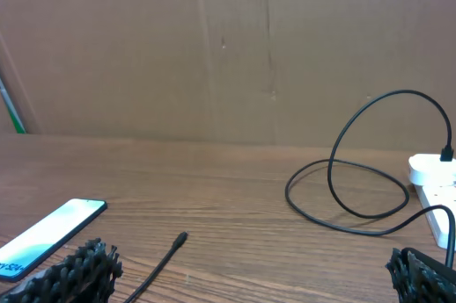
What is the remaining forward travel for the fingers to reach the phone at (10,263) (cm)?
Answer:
19.0 centimetres
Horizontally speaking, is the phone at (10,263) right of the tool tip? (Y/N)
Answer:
N
